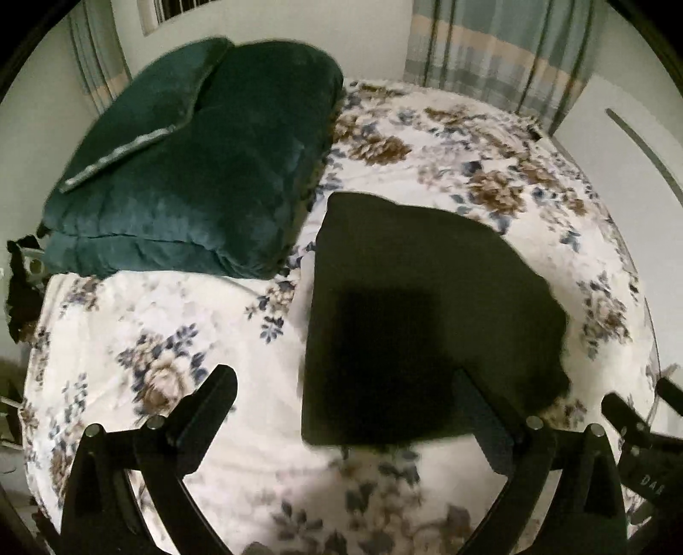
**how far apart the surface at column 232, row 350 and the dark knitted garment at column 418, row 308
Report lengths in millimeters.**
It comes to 238 millimeters.

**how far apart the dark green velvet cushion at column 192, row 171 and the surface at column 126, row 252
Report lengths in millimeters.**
It comes to 223 millimeters.

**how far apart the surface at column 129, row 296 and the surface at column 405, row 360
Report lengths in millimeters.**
It comes to 471 millimeters.

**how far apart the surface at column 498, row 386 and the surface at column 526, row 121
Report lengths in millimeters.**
It comes to 1104 millimeters.

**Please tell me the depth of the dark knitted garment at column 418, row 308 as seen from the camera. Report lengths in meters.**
0.250 meters, roughly.

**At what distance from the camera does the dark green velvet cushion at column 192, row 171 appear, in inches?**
11.7 inches or so.

